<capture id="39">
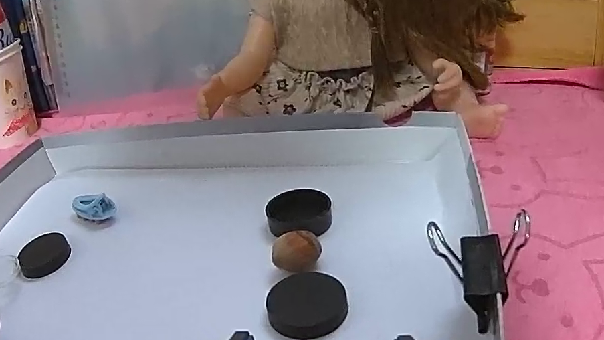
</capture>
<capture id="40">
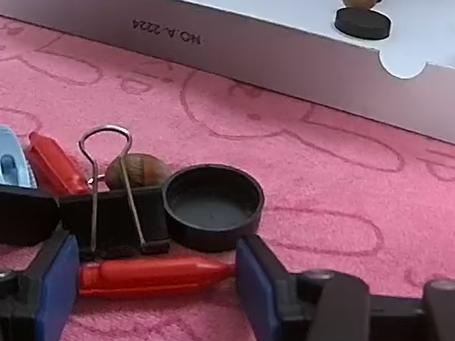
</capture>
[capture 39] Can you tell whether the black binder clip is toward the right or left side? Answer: Right
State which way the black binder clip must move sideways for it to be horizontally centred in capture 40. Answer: Right
